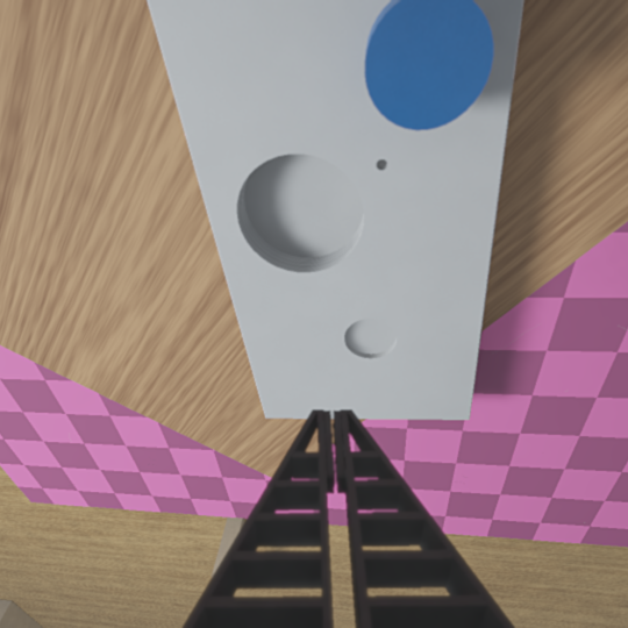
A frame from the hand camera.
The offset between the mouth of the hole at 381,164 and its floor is 0.003 m.
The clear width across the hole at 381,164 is 0.004 m.
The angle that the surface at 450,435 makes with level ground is 0 degrees.
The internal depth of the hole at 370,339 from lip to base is 0.004 m.
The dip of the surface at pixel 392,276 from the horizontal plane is 0 degrees.
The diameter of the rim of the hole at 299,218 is 0.053 m.
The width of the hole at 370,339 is 0.026 m.
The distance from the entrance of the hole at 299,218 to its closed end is 0.014 m.
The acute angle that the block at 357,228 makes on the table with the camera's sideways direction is 83 degrees.
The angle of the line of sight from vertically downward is 38 degrees.
